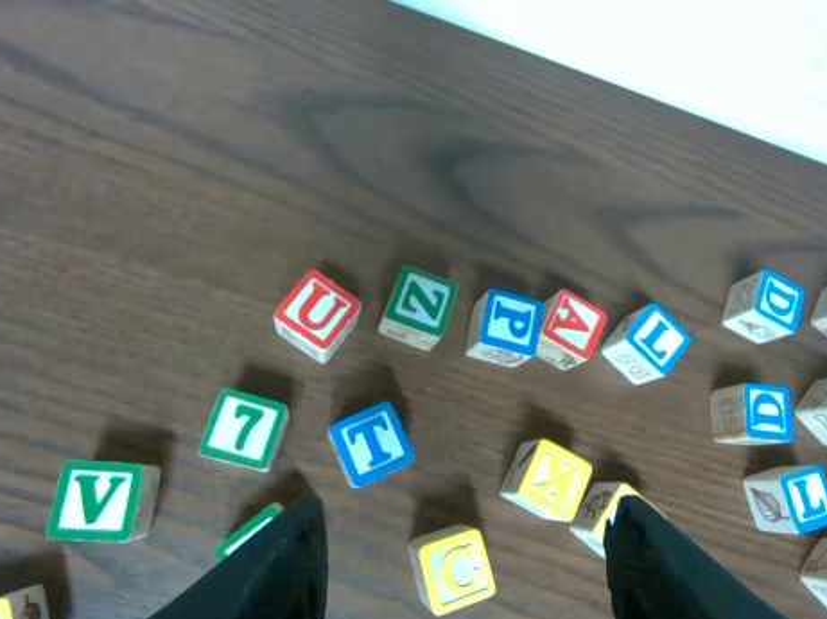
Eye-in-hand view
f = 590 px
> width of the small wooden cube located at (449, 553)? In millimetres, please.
32mm
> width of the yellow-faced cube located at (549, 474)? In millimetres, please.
37mm
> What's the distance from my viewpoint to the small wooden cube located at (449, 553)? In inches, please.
10in
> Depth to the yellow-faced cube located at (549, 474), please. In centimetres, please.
28cm
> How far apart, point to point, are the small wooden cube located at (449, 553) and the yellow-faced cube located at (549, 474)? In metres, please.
0.06m
